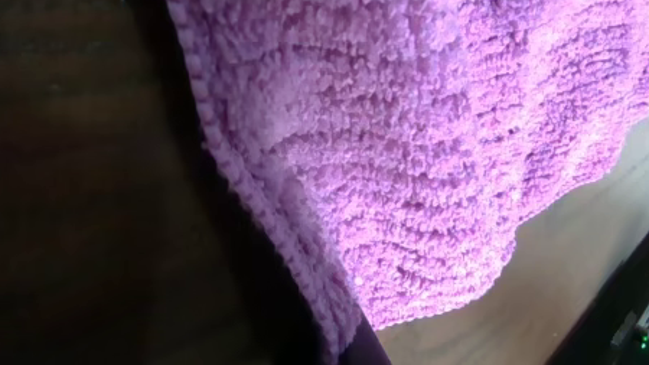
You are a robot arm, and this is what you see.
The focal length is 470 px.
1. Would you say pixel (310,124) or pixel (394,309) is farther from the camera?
pixel (394,309)
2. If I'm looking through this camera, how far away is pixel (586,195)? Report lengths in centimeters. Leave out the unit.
22.0
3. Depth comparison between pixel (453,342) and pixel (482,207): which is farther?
pixel (453,342)
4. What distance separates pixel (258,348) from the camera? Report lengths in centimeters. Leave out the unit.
8.7
